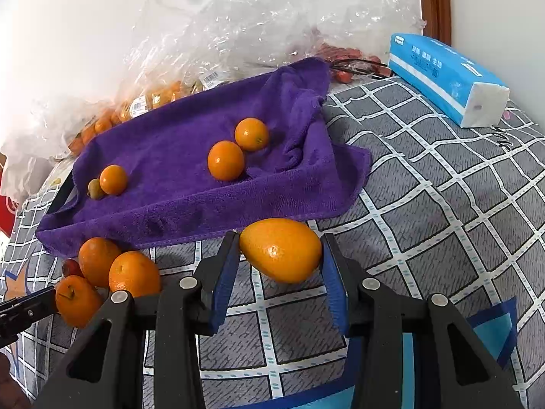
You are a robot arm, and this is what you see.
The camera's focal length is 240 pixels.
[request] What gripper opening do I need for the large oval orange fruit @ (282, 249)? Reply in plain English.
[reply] Maybe 37 mm.
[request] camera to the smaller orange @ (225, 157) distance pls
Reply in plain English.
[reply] Its depth is about 184 mm.
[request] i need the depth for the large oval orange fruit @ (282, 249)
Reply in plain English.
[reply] Roughly 100 mm.
